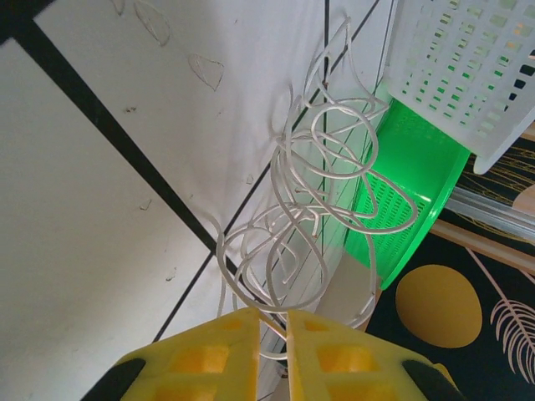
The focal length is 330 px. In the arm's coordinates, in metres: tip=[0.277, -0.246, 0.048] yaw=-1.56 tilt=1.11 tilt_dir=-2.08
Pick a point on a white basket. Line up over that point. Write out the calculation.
White basket: at (461, 62)
Going straight down, the gripper lands at: (167, 262)
Error right in the image: about 0.219 m
Error up in the image: about -0.022 m (as if seen from straight overhead; perspective puts the point's pixel above the landing spot)
Image right, in the arm's axes = (cos(yaw), sin(yaw)) = (cos(-1.56), sin(-1.56)) = (0.011, -1.000)
Image up, in the arm's axes = (-sin(yaw), cos(yaw)) = (1.000, 0.011)
Move = error right * image right + error up * image up = 0.219 * (0.011, -1.000) + (-0.022) * (1.000, 0.011) = (-0.020, -0.219) m
Target = tip + move = (0.277, -0.246) + (-0.020, -0.219) = (0.257, -0.465) m
Distance to move = sqrt((-0.020)^2 + (-0.219)^2) = 0.220 m
Already lined up (within 0.02 m)? 0.220 >= 0.02, so no
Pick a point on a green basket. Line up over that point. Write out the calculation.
Green basket: at (419, 158)
Going straight down, the gripper lands at: (167, 262)
Error right in the image: about 0.280 m
Error up in the image: about -0.163 m (as if seen from straight overhead; perspective puts the point's pixel above the landing spot)
Image right, in the arm's axes = (cos(yaw), sin(yaw)) = (cos(-1.56), sin(-1.56)) = (0.011, -1.000)
Image up, in the arm's axes = (-sin(yaw), cos(yaw)) = (1.000, 0.011)
Move = error right * image right + error up * image up = 0.280 * (0.011, -1.000) + (-0.163) * (1.000, 0.011) = (-0.160, -0.282) m
Target = tip + move = (0.277, -0.246) + (-0.160, -0.282) = (0.117, -0.528) m
Distance to move = sqrt((-0.160)^2 + (-0.282)^2) = 0.324 m
Already lined up (within 0.02 m)? 0.324 >= 0.02, so no
